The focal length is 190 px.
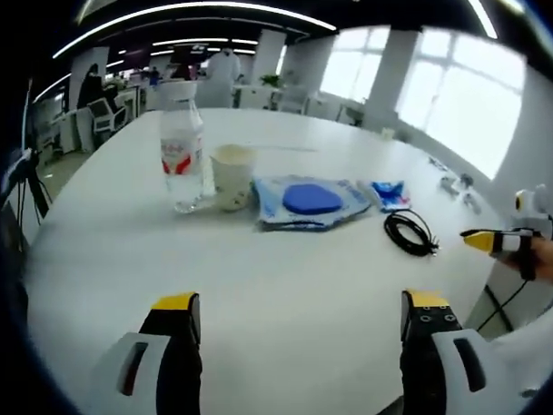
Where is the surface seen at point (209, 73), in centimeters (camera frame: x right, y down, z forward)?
(-96.1, -182.5, 205.0)

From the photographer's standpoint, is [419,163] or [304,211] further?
[419,163]

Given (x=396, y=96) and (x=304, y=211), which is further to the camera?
(x=396, y=96)

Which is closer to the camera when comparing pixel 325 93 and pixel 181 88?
pixel 181 88

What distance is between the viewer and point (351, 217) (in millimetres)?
319

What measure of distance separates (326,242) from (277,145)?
1.180ft

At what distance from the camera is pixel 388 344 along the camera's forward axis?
0.143m

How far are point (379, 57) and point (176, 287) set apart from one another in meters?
3.797

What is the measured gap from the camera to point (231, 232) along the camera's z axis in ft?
0.815

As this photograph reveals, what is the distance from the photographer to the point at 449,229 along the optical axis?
358mm

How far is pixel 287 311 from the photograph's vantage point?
174mm

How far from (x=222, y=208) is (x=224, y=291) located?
131mm

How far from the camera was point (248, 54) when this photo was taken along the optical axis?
414.2cm

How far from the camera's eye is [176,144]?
7.74 inches

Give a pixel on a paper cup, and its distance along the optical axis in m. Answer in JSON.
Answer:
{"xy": [232, 175], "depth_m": 0.236}

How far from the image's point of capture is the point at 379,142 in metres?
0.973

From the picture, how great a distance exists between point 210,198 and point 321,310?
22.9 cm

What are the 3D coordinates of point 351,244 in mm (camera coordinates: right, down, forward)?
(110, 55, 265)

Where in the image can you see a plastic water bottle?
[182,158]
